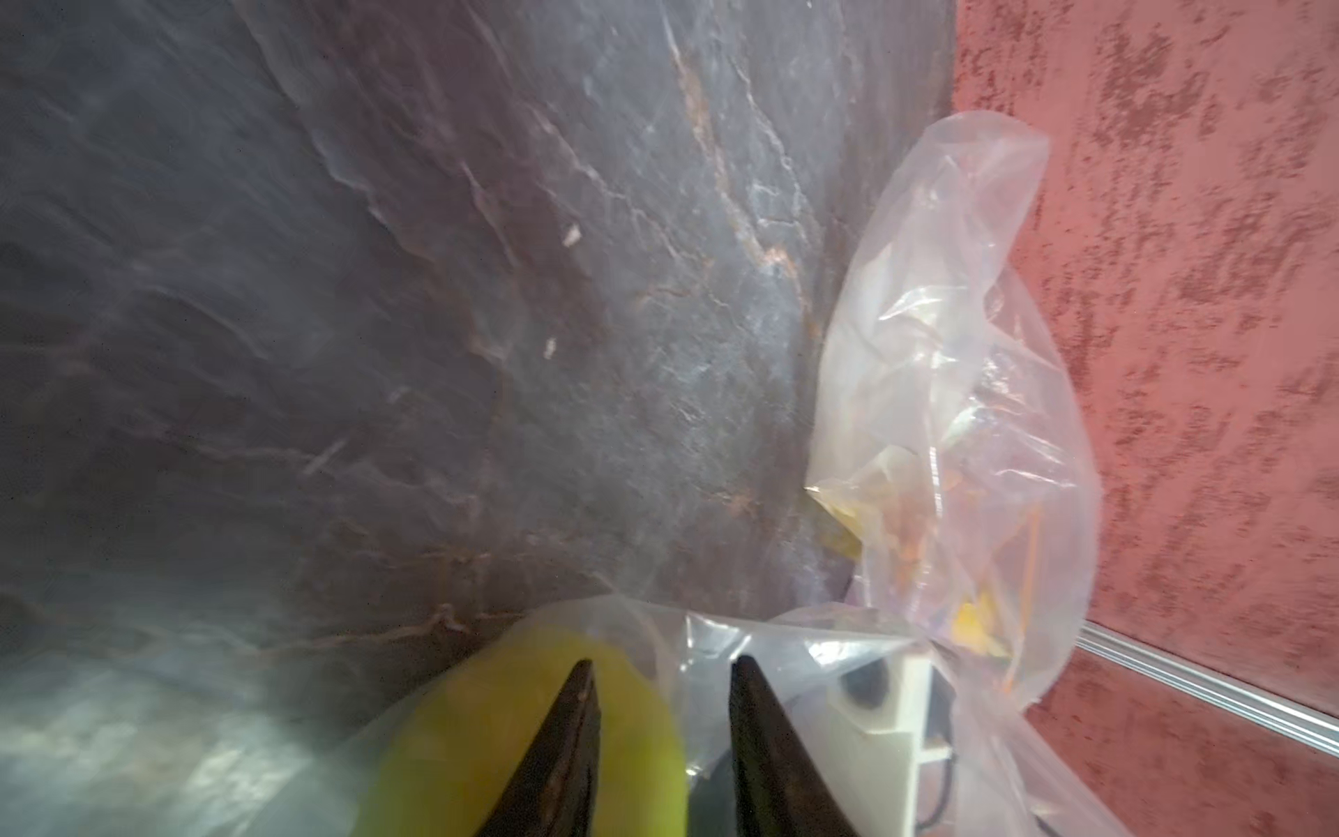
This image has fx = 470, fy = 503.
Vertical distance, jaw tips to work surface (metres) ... 0.063
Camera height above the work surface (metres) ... 0.109
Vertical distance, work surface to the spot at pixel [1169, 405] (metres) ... 0.196
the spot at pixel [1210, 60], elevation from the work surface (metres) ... 0.138
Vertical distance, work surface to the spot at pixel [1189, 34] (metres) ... 0.124
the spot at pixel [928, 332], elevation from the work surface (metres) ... 0.060
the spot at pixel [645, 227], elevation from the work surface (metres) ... 0.000
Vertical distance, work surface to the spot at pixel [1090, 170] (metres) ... 0.092
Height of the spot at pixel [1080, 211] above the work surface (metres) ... 0.093
